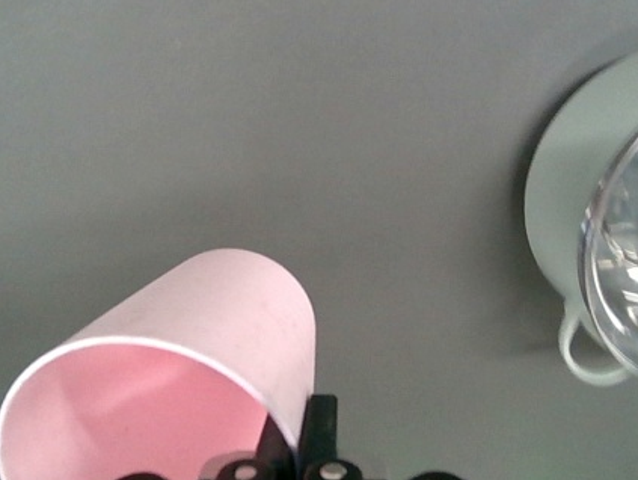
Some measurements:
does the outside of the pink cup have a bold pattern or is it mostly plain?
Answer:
mostly plain
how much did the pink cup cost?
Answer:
can't tell from the photo
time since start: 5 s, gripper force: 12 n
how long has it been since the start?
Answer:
it's been 5 seconds since the start.
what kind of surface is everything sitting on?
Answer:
a plain grey surface
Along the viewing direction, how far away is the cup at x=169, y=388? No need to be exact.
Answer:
Estimated at 0.19 m.
